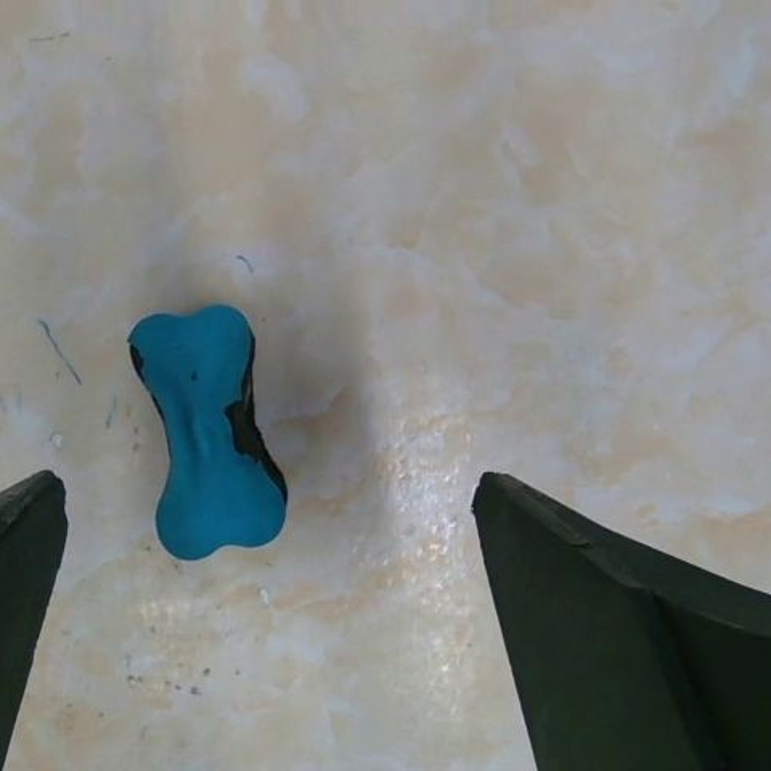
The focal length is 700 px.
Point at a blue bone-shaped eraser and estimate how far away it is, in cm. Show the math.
Location: (225, 493)
Edges: (192, 315), (227, 545)
Size in pixels = sqrt((227 - 192)**2 + (545 - 315)**2) = 233 px
True size ~ 6.9 cm
Distance = focal length * true size / size in pixels = 700 * 6.9 / 233 = 20.7 cm
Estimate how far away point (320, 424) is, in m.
0.227
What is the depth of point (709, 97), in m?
0.228
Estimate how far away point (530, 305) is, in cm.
22.8
